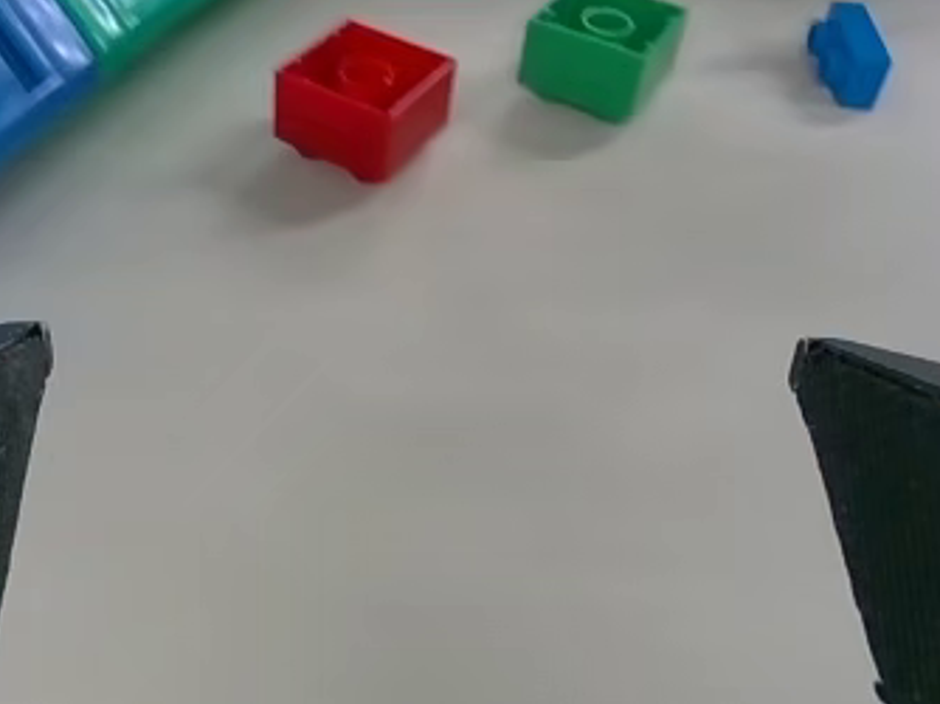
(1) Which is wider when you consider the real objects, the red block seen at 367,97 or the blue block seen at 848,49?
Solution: the red block
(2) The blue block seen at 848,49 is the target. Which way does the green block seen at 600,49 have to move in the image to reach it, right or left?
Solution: right
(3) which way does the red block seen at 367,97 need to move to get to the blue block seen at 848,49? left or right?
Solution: right
